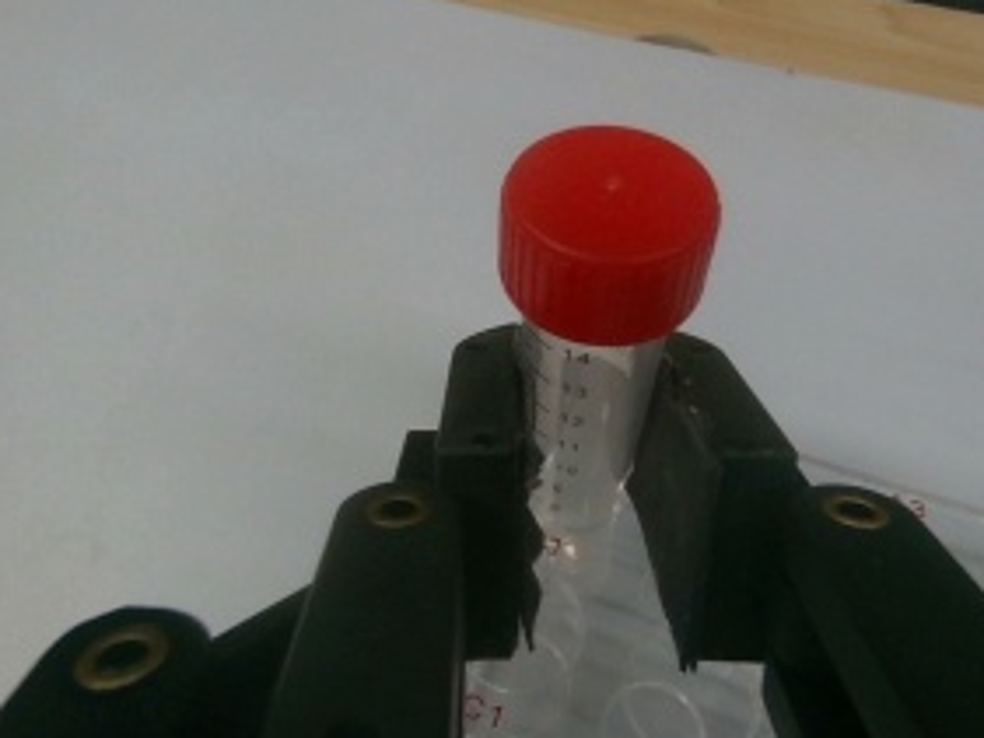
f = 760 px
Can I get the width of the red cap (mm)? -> 18 mm
